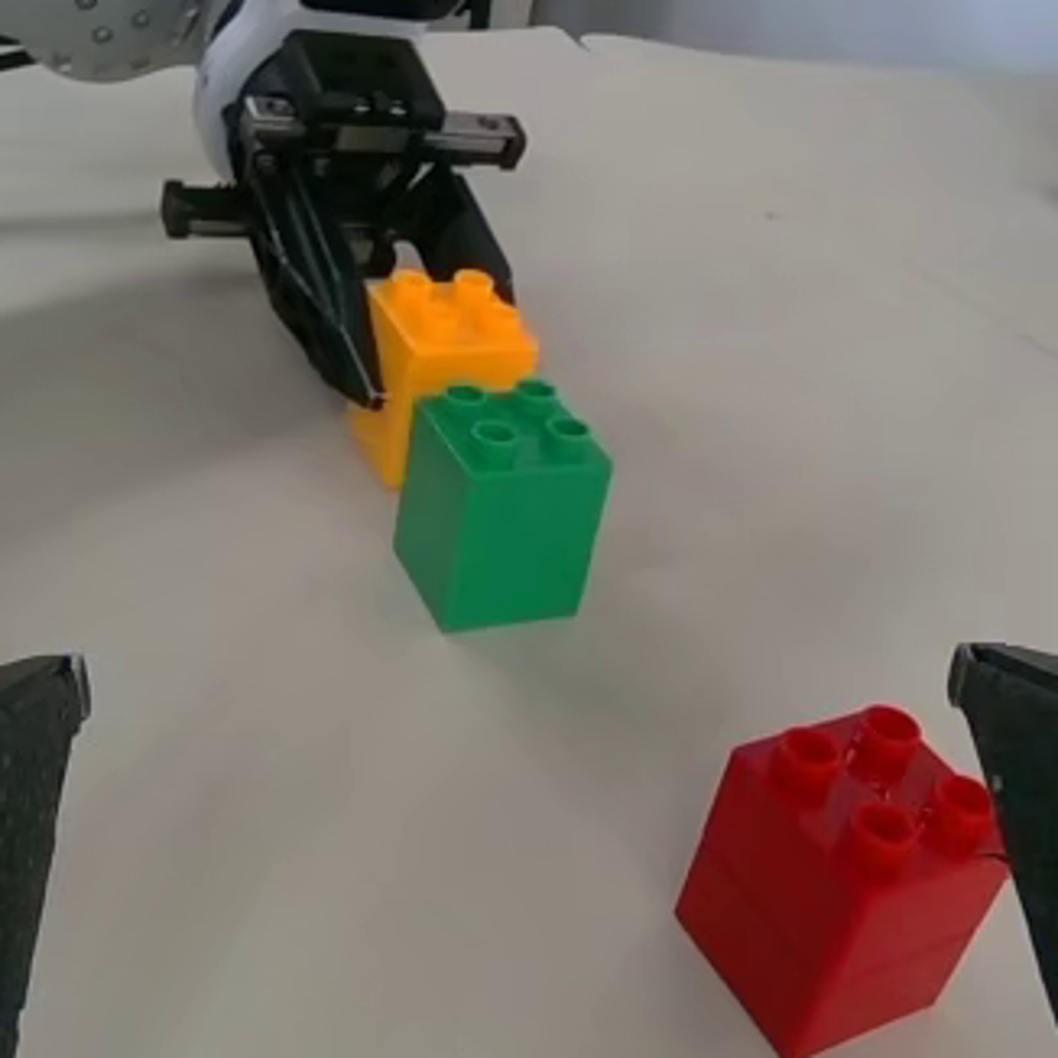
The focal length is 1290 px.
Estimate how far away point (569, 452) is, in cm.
25.5
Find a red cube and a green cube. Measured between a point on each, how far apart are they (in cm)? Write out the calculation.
Red cube: pixel (851, 861), depth ≈ 17.9 cm
Green cube: pixel (504, 488), depth ≈ 25.0 cm
Gap across the image ≈ 7.4 cm
Depth gap = 25.0 - 17.9 = 7.1 cm
Total distance = √(gap across the image² + depth gap²) = √(7.4² + 7.1²) = 10.3 cm
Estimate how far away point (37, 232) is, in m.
0.398
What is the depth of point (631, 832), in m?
0.236
